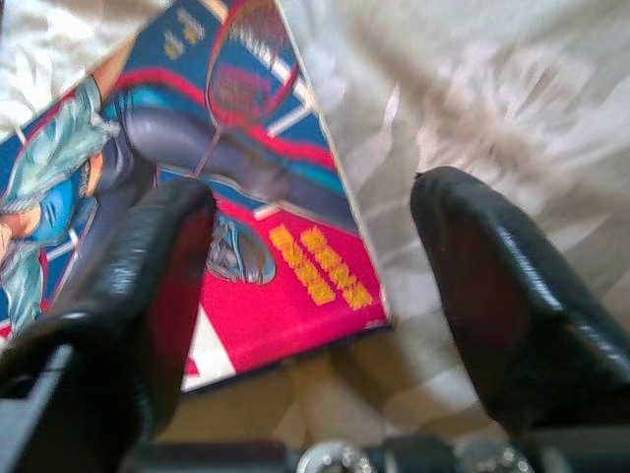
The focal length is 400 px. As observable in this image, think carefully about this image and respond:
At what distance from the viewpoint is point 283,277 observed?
0.383 ft

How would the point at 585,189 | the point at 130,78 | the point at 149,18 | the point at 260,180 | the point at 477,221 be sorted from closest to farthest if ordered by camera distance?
the point at 477,221, the point at 585,189, the point at 260,180, the point at 130,78, the point at 149,18

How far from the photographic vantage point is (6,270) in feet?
0.555

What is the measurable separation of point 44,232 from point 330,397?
138 mm

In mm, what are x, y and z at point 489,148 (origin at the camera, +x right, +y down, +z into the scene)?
(54, -26, 118)

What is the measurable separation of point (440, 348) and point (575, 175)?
0.201 ft

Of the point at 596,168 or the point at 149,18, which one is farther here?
the point at 149,18

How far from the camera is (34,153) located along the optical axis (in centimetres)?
18.5

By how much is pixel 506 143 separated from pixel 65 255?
16.8 cm

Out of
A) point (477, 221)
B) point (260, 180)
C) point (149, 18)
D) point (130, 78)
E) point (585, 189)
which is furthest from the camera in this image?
point (149, 18)

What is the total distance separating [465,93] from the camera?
0.126 meters

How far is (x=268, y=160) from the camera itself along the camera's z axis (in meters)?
0.130

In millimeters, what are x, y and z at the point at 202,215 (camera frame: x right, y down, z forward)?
(-25, -4, 88)

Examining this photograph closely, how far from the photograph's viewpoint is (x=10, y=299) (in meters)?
0.163

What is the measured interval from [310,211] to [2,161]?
176 millimetres

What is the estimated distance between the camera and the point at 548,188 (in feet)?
0.357

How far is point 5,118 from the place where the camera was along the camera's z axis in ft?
0.734

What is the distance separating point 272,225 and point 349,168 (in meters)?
0.034

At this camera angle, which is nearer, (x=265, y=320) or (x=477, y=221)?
(x=477, y=221)

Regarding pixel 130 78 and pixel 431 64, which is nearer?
pixel 431 64

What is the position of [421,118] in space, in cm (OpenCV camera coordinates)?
(3.7, -3.8, 13.0)

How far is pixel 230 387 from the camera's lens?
0.421 ft

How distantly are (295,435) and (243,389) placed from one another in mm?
22
